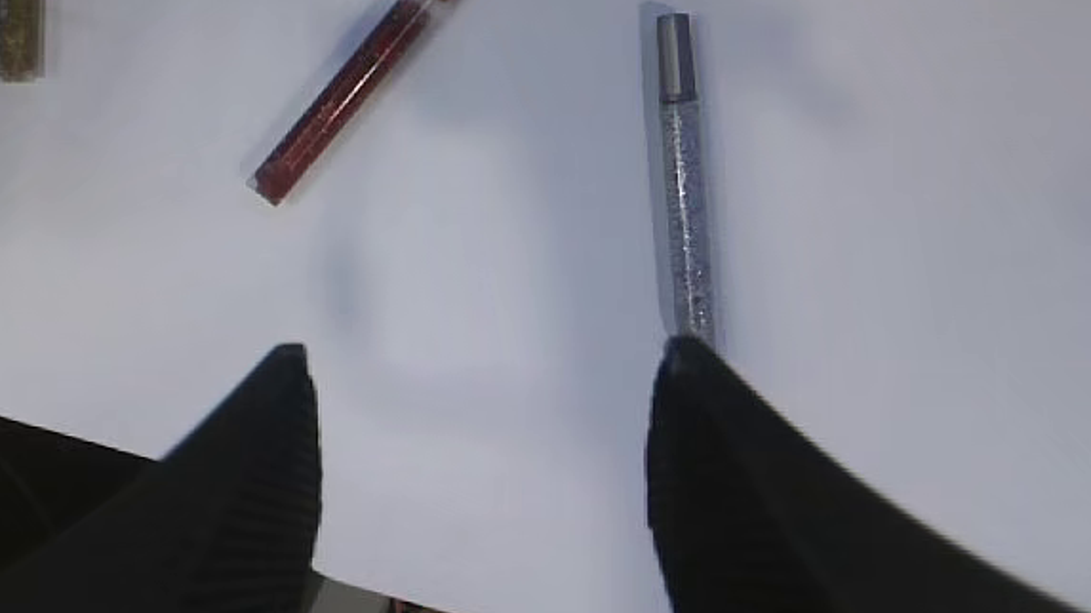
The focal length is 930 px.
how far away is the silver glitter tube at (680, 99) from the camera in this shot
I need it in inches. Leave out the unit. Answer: 13.5
